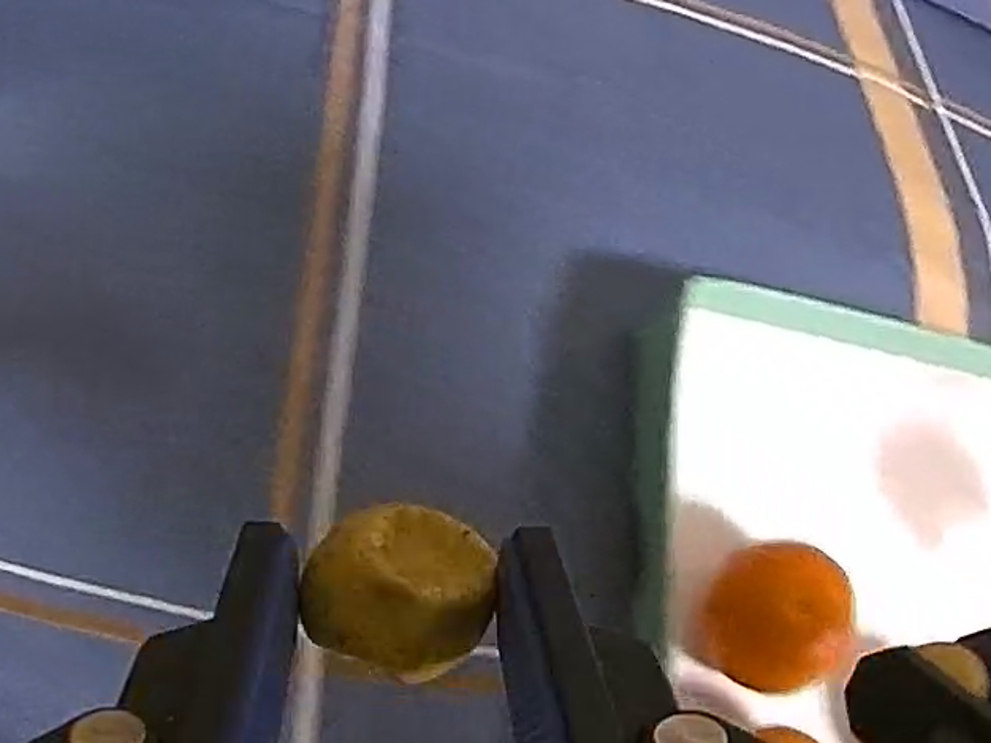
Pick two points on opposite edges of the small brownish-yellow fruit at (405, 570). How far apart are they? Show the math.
True span ≈ 2.1 cm
Edge pixels: (368, 664), (430, 508)
Span in the image = √((430 − 368)² + (664 − 508)²) = 168 px
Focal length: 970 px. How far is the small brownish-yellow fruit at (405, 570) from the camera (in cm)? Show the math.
Depth = focal length × true span ÷ span in the image = 970 × 2.1 ÷ 168 = 12.1 cm
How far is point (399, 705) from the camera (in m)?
0.202
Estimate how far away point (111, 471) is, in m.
0.207
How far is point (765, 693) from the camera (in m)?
0.206
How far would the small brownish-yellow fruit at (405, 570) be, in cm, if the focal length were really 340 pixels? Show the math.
Depth = focal length × true span ÷ span in the image = 340 × 2.1 ÷ 168 = 4.2 cm
